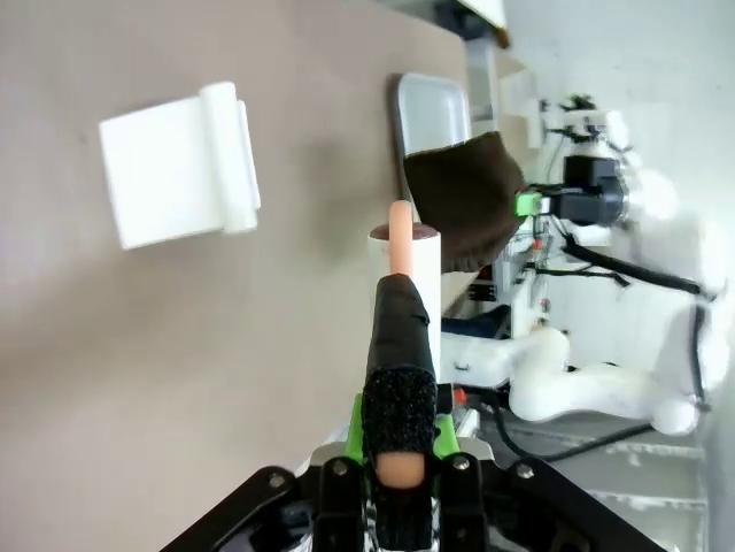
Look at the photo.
please estimate depth for the brown cloth located at 465,201
No need to be exact.

around 0.45 m

please estimate depth for the folded white stand located at 178,167
No need to be exact.

around 0.28 m

please estimate depth for the metal tray located at 431,113
No need to be exact.

around 0.75 m

please estimate depth for the counter located at 116,381
No need to be exact.

around 0.29 m

please estimate depth for the lint roller located at 401,312
No need to be exact.

around 0.14 m

